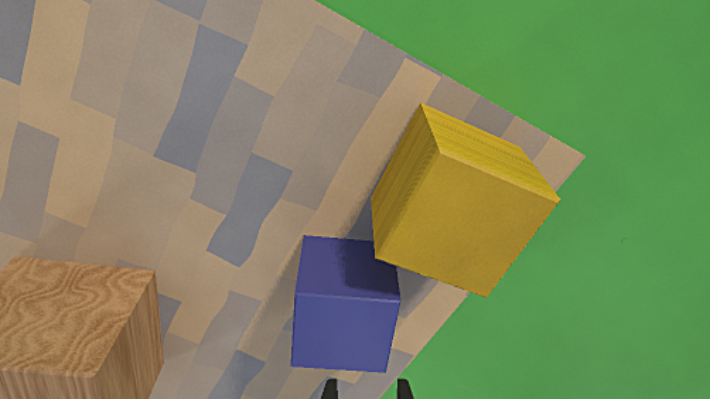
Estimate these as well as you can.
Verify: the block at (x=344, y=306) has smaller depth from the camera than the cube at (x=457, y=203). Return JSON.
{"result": false}
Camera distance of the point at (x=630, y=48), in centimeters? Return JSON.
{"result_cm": 15.8}
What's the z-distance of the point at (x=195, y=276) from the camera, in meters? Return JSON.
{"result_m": 0.203}
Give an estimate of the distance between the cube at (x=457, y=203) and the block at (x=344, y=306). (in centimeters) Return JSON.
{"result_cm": 5.5}
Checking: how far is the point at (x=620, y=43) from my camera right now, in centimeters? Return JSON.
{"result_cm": 15.7}
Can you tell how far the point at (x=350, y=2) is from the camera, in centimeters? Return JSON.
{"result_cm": 15.1}
